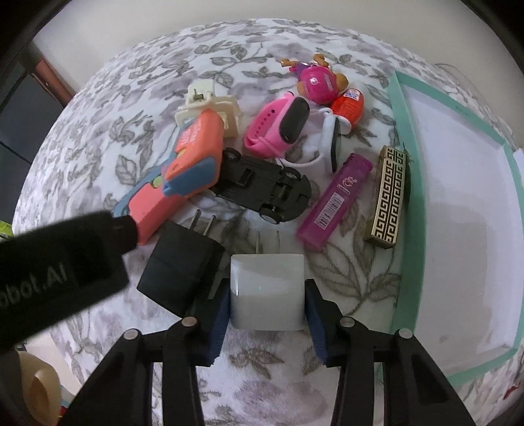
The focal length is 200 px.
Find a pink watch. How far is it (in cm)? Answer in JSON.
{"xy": [277, 126], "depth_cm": 11.0}
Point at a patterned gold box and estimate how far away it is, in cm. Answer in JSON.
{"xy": [381, 232], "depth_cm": 11.4}
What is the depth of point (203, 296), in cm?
11.1
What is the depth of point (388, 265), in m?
0.122
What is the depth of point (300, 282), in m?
0.102
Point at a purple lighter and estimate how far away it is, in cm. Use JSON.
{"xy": [328, 212], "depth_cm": 12.4}
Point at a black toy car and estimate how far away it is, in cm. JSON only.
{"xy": [275, 191], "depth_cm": 11.9}
